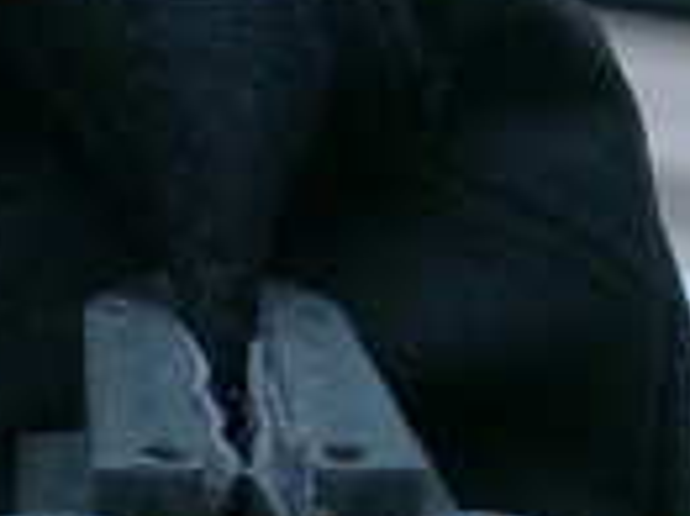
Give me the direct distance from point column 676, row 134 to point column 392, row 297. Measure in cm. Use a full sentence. Measured in 3D, the distance from point column 676, row 134 to point column 392, row 297 is 135.6 centimeters.
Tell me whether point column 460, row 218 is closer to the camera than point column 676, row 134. yes
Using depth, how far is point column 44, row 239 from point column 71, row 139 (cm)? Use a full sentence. The actual distance between point column 44, row 239 and point column 71, row 139 is close to 1.1 centimeters.
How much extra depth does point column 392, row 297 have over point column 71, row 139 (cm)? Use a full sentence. Behind point column 71, row 139, at a greater camera distance, sits point column 392, row 297, by 2.8 centimeters.
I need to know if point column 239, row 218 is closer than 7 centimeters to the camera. no
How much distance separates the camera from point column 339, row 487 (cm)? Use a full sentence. Seen from the camera, point column 339, row 487 lies at a depth of 7.9 centimeters.
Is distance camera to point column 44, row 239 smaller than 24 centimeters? yes
